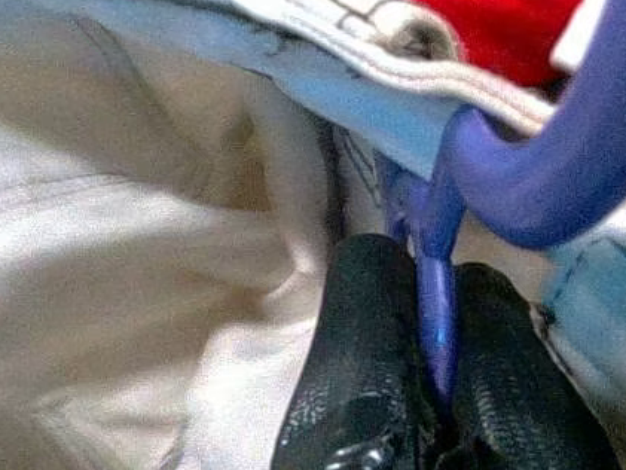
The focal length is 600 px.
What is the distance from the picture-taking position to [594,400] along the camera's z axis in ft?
0.25

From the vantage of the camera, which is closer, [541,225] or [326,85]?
[541,225]

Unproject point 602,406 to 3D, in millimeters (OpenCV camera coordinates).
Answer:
(38, 22, 76)

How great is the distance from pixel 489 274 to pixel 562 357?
15 mm

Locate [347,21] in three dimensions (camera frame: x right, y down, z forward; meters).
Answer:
(0.004, -0.025, 0.070)

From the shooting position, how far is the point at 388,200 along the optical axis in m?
0.09

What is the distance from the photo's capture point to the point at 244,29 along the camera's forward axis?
8.0 centimetres

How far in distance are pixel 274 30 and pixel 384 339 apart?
0.134ft

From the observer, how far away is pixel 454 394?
66 millimetres

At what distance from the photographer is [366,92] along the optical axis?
0.242 feet

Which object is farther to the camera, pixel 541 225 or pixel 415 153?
pixel 415 153

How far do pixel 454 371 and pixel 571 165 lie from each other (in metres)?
0.03

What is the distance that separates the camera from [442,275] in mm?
74

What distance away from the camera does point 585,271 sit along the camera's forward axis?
6.9 centimetres

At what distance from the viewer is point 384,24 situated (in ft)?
0.22

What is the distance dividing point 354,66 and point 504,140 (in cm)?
2.1

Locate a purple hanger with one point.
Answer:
(611,69)
